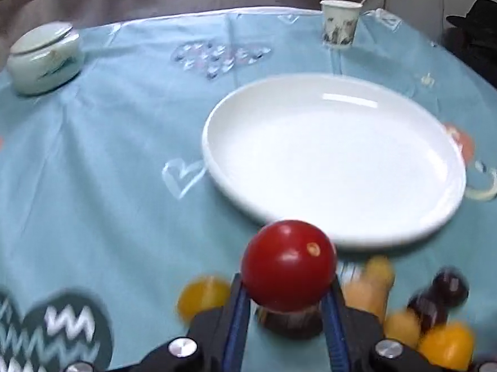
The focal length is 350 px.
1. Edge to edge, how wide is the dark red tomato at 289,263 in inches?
Looks like 1.2 in.
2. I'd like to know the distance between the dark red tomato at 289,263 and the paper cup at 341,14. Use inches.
I'd say 21.1 in.
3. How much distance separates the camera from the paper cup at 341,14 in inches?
The camera is 20.4 in from the paper cup at 341,14.
